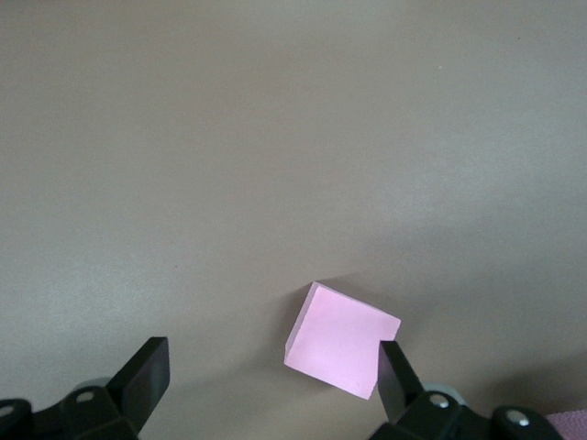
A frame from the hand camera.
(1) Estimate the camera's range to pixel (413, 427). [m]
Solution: 0.090 metres
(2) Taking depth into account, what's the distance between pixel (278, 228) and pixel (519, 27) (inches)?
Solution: 11.7 inches
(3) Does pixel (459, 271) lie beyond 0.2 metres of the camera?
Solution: yes
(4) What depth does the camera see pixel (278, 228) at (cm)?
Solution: 31.1 centimetres
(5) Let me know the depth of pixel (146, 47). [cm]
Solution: 32.6 centimetres
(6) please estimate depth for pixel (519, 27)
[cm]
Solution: 33.3 centimetres
